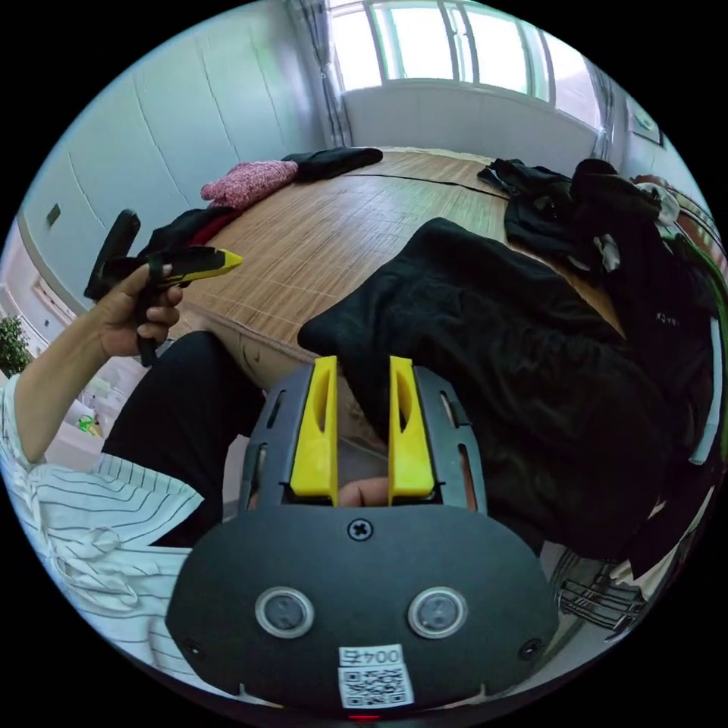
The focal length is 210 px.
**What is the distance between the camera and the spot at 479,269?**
25.8 cm

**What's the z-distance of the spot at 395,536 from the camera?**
4.3 cm

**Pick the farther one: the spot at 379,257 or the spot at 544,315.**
the spot at 379,257

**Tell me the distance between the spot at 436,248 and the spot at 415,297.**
11.0 cm

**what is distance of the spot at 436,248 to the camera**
29.0 cm

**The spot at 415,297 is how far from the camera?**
26.2 cm

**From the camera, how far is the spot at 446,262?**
28.2 cm

